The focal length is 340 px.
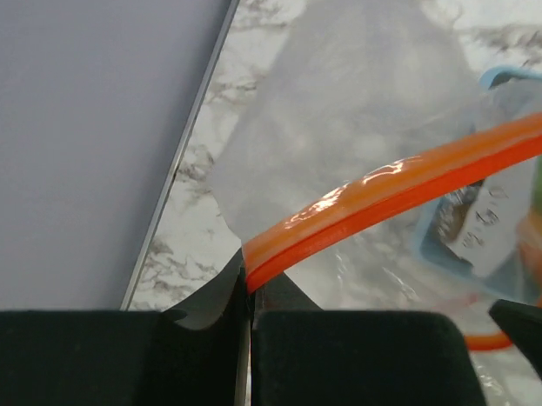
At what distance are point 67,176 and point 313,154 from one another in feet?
0.989

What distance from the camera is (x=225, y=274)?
0.346 feet

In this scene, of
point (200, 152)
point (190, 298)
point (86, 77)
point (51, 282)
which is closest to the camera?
point (190, 298)

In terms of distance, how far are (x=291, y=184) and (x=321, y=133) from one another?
7.9 centimetres

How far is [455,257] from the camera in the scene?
32.6 centimetres

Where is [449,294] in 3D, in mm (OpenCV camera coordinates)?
(196, 100, 369)

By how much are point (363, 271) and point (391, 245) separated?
0.155 feet

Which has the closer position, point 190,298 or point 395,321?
point 395,321

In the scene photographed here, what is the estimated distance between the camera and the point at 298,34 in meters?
0.490

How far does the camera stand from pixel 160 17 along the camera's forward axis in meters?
0.441

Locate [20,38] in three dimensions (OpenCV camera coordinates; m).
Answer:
(-0.226, -0.148, 0.308)

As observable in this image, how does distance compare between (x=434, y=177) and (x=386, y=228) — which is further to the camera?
(x=386, y=228)

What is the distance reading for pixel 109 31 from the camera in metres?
0.382

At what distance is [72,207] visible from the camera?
0.412m

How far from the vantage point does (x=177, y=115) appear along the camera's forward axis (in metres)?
0.527

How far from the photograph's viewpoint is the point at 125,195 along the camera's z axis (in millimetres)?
484

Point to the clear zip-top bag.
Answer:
(338, 100)

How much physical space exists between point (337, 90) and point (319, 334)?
467 mm
